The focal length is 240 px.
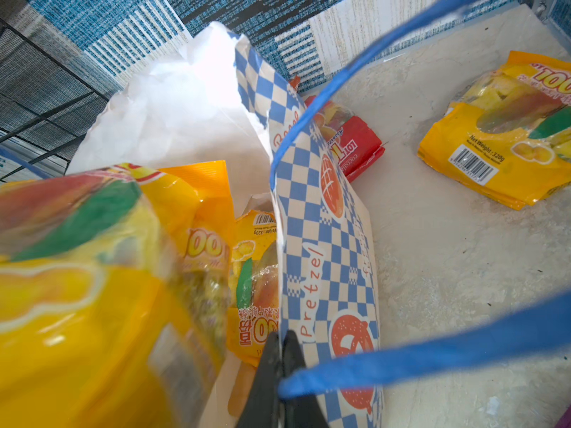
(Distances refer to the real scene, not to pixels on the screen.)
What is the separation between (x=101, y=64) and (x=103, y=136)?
1.354 ft

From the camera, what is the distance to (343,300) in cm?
17.4

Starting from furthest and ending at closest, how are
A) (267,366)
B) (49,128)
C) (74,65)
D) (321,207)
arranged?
(49,128) > (74,65) > (321,207) > (267,366)

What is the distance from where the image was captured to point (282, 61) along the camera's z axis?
49.9 cm

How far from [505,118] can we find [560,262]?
0.501ft

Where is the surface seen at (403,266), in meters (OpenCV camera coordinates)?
(0.150, 0.063, 0.311)

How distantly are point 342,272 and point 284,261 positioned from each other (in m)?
0.08

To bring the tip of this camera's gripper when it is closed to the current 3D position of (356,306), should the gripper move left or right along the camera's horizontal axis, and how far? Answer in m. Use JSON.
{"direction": "right", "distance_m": 0.058}

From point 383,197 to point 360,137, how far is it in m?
0.09

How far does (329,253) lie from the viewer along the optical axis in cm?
16.6

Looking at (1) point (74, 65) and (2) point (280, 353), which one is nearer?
(2) point (280, 353)

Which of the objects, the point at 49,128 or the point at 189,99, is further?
the point at 49,128

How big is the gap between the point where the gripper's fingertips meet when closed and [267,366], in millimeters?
21

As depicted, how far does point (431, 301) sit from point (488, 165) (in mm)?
160

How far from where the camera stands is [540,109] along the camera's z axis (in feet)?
0.88

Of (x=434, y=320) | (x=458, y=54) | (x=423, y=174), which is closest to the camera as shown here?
(x=434, y=320)

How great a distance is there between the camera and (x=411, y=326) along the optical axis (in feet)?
0.93

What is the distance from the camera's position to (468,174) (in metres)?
0.29

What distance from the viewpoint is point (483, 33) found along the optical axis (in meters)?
0.40

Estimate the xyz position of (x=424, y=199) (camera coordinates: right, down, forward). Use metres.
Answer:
(0.189, -0.018, 0.333)

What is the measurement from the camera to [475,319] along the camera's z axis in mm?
264

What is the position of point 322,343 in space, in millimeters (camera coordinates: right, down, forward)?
(21, 71, 142)

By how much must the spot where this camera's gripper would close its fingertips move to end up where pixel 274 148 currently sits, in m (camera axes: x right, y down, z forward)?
(-0.003, -0.083, 0.036)

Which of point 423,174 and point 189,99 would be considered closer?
point 189,99

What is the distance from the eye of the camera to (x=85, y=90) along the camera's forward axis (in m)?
0.54

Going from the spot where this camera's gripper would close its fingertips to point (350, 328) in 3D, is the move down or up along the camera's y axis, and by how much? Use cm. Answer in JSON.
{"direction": "down", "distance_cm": 2.8}

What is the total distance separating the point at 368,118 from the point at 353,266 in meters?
0.31
